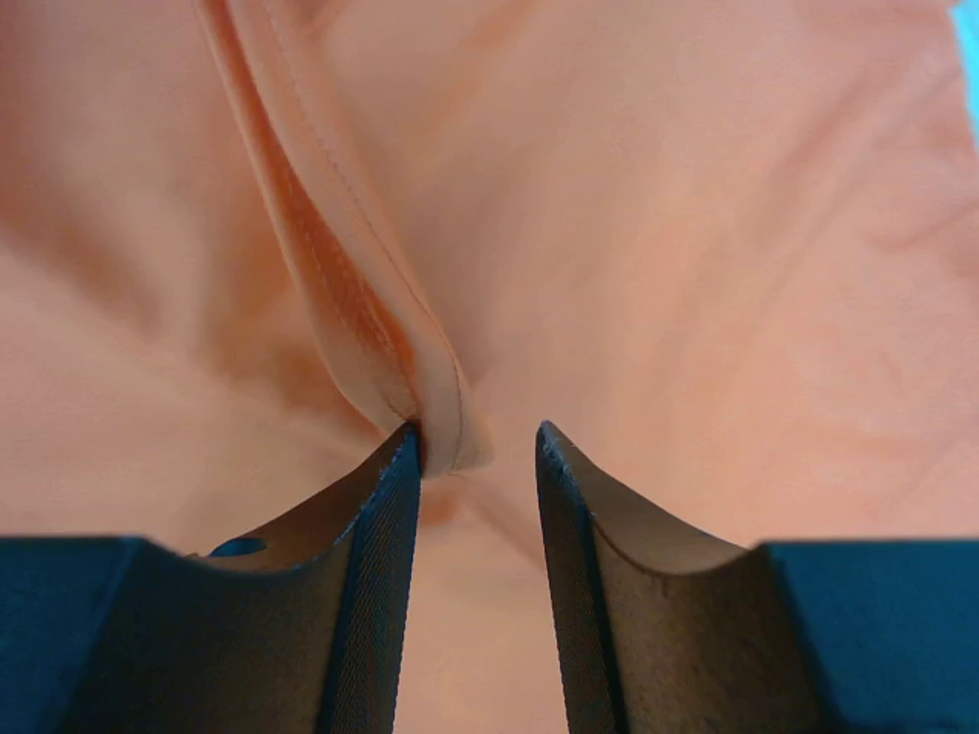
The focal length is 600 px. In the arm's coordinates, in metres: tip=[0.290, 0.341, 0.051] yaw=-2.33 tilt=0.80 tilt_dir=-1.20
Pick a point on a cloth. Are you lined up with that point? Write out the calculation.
Cloth: pixel (670, 230)
Where the gripper would land, going straight down: (455, 429)
Offset right in the image ≈ 0.084 m
Offset up in the image ≈ 0.057 m
Image right, in the arm's axes = (cos(yaw), sin(yaw)) = (cos(-2.33), sin(-2.33)) = (-0.688, -0.725)
Image up, in the arm's axes = (-sin(yaw), cos(yaw)) = (0.725, -0.688)
Move = offset right × image right + offset up × image up = 0.084 × (-0.688, -0.725) + 0.057 × (0.725, -0.688) = (-0.016, -0.100) m
New position = tip + move = (0.290, 0.341) + (-0.016, -0.100) = (0.274, 0.241) m
Length of the move = √((-0.016)² + (-0.100)²) = 0.101 m
Lined up (within 0.02 m)? 0.101 ≥ 0.02, so no
